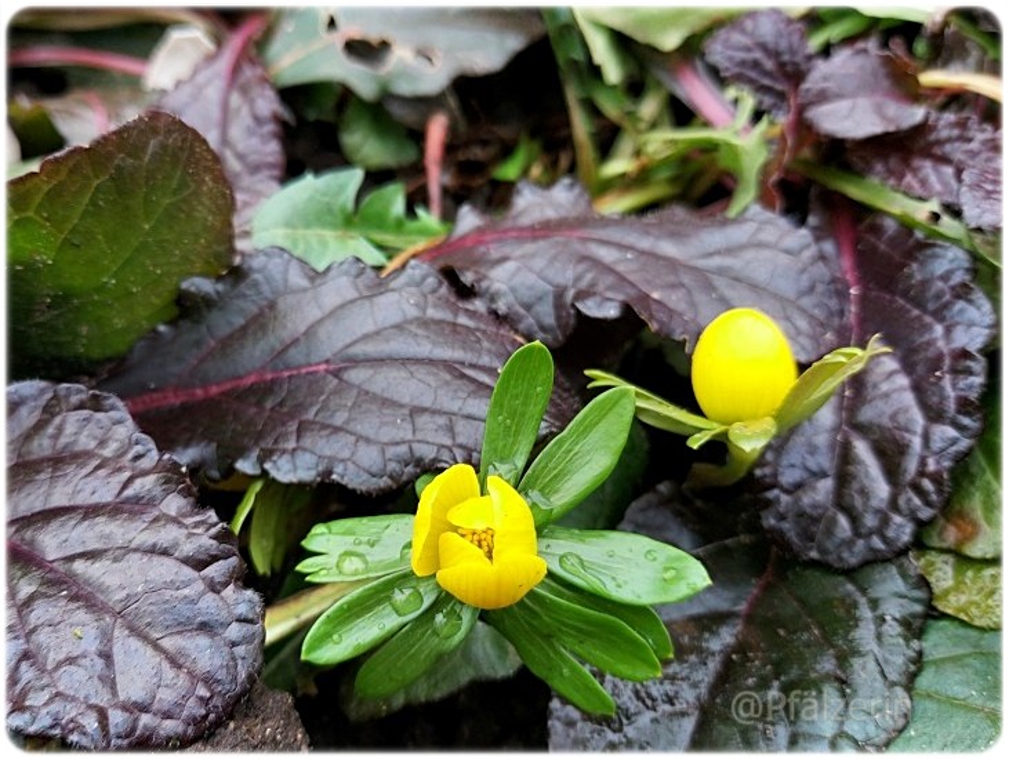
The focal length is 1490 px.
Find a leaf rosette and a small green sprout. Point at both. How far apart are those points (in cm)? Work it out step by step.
Leaf rosette: at (504, 558), depth ≈ 17.4 cm
Small green sprout: at (746, 391), depth ≈ 19.3 cm
Gap in the image plane ≈ 3.7 cm
Depth gap = 19.3 − 17.4 = 1.9 cm
Straight-line distance = √(gap in the image plane² + depth gap²) = √(3.7² + 1.9²) = 4.2 cm
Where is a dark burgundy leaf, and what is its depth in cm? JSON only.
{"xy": [323, 374], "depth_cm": 21.2}
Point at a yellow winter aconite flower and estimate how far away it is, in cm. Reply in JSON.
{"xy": [476, 540], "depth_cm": 18.0}
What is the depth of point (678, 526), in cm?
22.2
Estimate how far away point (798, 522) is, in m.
0.212
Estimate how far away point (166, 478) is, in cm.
19.7
